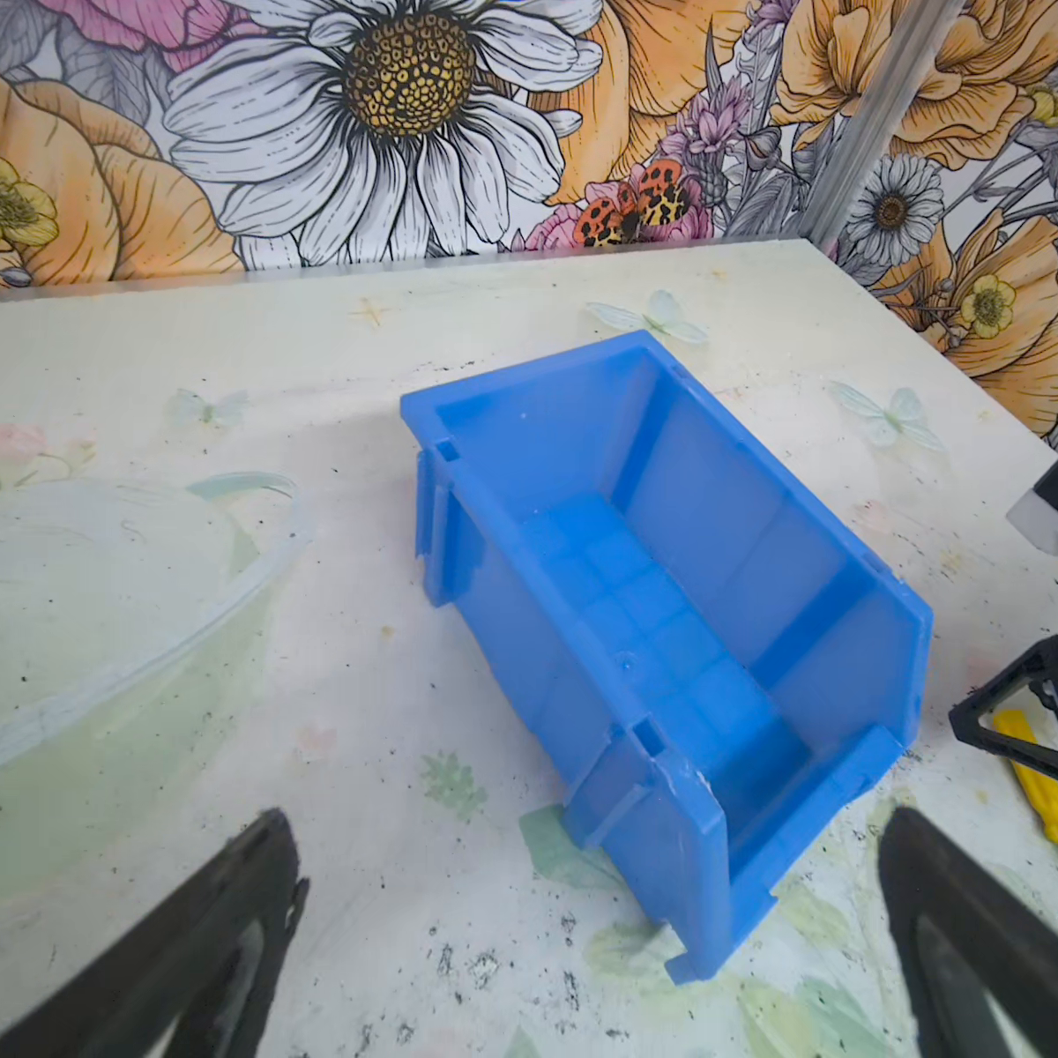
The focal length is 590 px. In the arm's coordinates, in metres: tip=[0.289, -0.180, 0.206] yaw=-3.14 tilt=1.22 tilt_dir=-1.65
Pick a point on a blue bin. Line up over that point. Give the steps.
Blue bin: at (704, 641)
Spot straight below the gripper: (477, 1001)
Error right in the image: about 0.115 m
Error up in the image: about 0.164 m
Image right, in the arm's axes = (cos(yaw), sin(yaw)) = (cos(-3.14), sin(-3.14)) = (-1.000, -0.002)
Image up, in the arm's axes = (-sin(yaw), cos(yaw)) = (0.002, -1.000)
Move = error right * image right + error up * image up = 0.115 * (-1.000, -0.002) + 0.164 * (0.002, -1.000) = (-0.115, -0.164) m
Goal = tip + move = (0.289, -0.180) + (-0.115, -0.164) = (0.174, -0.344) m
Distance to move = sqrt((-0.115)^2 + (-0.164)^2) = 0.200 m
Lined up before moving (within 0.02 m)? 0.200 >= 0.02, so no
